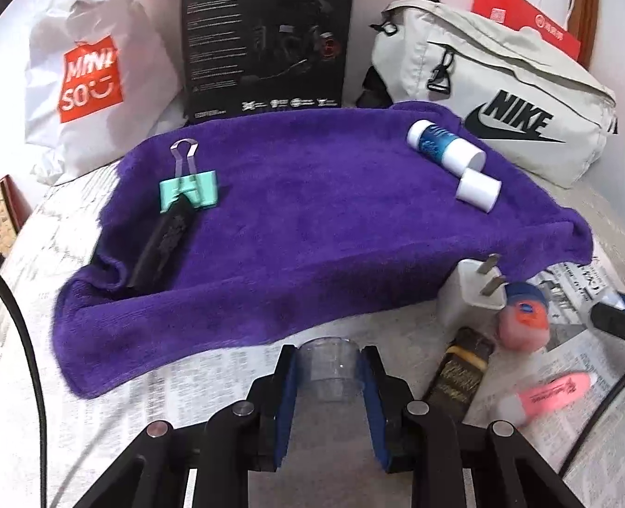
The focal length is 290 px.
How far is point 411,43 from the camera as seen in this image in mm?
264

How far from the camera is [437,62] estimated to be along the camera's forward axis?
0.845 ft

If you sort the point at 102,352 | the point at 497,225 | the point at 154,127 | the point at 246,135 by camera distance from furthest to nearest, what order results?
the point at 154,127
the point at 246,135
the point at 497,225
the point at 102,352

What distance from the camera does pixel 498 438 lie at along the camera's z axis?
53 millimetres

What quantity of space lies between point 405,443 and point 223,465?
4.9 cm

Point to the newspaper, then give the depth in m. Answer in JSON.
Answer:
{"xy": [193, 391], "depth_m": 0.112}

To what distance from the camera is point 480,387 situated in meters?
0.111

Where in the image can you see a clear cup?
(328,369)

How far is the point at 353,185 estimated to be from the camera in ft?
0.715

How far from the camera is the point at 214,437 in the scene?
0.061m

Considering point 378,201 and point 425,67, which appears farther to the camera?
point 425,67

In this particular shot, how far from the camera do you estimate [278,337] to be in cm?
12.8

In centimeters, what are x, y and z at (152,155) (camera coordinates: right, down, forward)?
(-14.4, -9.1, 21.7)

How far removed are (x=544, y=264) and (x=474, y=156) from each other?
0.112 meters

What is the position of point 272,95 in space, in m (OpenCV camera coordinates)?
(-0.054, -0.210, 0.332)

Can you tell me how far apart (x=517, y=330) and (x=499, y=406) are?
0.142ft

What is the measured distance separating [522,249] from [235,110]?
357 millimetres

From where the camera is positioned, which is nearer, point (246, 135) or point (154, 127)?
point (246, 135)

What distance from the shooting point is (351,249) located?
6.64 inches
